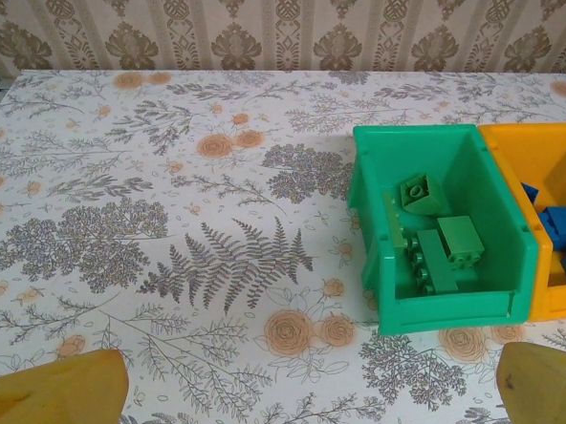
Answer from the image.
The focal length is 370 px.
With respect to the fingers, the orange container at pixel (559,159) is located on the right.
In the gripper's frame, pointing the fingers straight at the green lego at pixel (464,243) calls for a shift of 14 cm to the right and 8 cm down.
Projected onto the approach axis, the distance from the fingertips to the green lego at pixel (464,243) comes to 22 cm.
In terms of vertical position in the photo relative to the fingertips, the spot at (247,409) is further down.
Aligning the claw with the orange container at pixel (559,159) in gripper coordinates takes 27 cm to the right and 3 cm down.
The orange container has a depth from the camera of 39 cm.
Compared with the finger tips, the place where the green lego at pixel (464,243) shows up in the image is higher.
